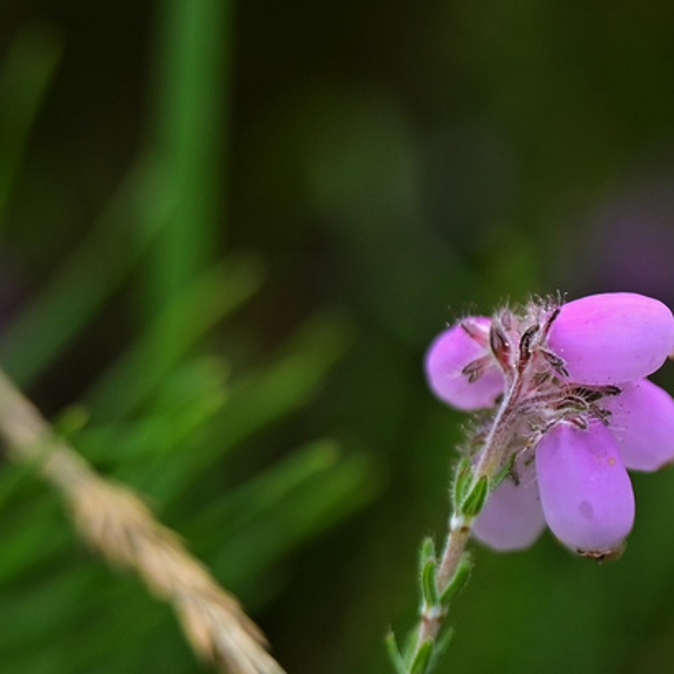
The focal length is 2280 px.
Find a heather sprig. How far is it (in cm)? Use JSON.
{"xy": [499, 499], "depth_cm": 13.1}
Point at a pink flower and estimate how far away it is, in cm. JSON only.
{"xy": [565, 413], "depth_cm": 12.2}
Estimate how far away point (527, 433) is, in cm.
12.3
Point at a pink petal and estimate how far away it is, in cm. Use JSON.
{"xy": [615, 337], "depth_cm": 11.9}
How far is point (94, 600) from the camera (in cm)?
17.5
